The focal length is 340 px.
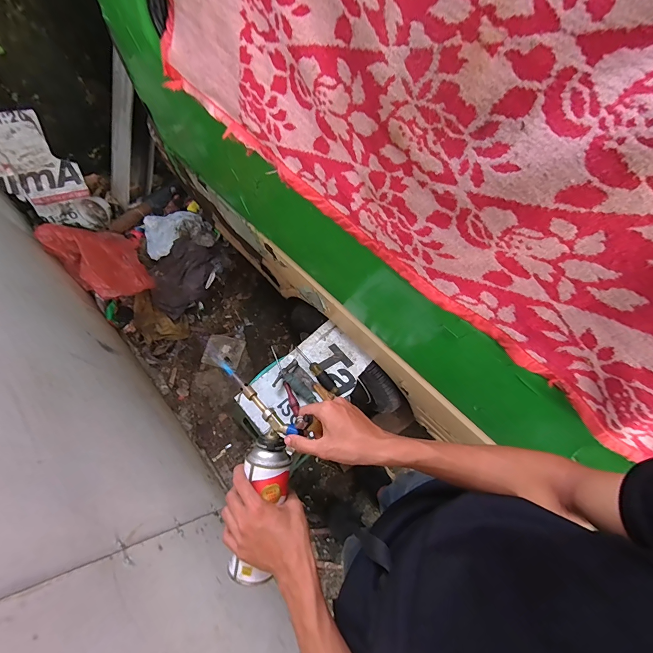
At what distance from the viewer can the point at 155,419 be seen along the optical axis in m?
1.054

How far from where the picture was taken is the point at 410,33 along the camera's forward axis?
35.1cm

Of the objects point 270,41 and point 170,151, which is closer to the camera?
point 270,41

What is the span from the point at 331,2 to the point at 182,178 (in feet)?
2.815

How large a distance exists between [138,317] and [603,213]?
61.60 inches

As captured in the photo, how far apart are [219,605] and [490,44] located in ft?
3.111

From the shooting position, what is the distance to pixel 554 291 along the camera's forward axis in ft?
1.330

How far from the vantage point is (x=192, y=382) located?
4.655 feet

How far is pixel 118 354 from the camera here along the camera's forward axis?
117.1 cm

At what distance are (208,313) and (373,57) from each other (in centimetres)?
130.0

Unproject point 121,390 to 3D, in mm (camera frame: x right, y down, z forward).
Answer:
(-595, 185, 978)

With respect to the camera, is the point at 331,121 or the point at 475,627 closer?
the point at 475,627

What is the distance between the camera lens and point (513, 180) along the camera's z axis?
1.137 feet

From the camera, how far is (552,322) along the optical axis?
1.426 feet

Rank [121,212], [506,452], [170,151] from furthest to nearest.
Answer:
1. [121,212]
2. [170,151]
3. [506,452]

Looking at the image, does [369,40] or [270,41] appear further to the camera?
[270,41]

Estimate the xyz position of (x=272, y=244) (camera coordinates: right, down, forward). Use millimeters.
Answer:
(-149, -226, 927)

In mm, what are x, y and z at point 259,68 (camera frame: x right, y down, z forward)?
(-104, -402, 524)

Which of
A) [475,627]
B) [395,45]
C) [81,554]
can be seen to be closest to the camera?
[475,627]

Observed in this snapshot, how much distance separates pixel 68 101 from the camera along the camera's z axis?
4.355 ft

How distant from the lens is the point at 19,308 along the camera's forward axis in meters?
0.781

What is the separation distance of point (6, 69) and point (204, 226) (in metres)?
0.789

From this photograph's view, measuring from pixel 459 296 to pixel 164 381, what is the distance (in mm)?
1277
